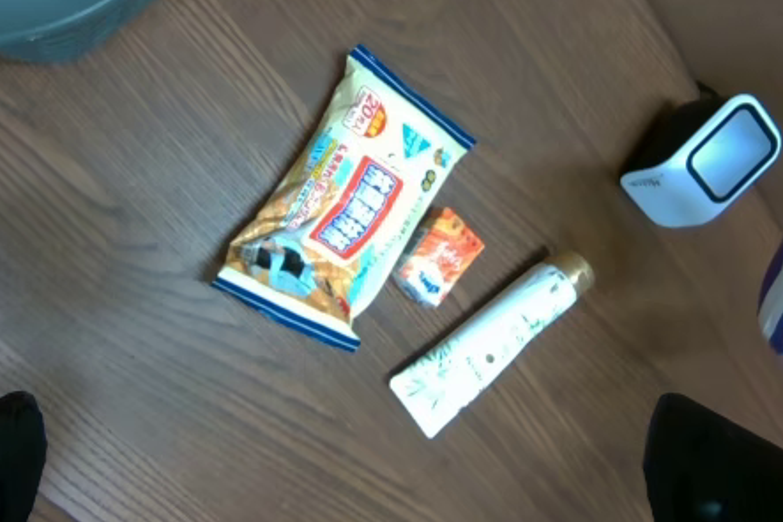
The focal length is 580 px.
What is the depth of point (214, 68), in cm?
44.5
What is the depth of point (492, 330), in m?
0.52
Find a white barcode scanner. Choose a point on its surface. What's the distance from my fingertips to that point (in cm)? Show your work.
Where the fingertips would meet: pixel (329, 426), depth ≈ 9.5 cm
White barcode scanner: pixel (707, 149), depth ≈ 54.9 cm
Forward = object depth - fingertip depth = 54.9 - 9.5 = 45.4 cm
Right of the fingertips ≈ 36.0 cm
Down from the fingertips ≈ -10.5 cm
Distance = √(forward² + right² + down²) = √(45.4² + 36.0² + (-10.5)²) = 58.9 cm
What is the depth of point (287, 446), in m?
0.48
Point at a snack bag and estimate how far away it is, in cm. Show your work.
Position in the image: (315, 250)
Edges: (279, 320), (411, 90)
Size in pixels = √((411 - 279)² + (320 - 90)²) = 265 px
Actual size ≈ 21.6 cm
Distance from the camera = focal length · actual size / size in pixels = 580 · 21.6 / 265 = 47.3 cm
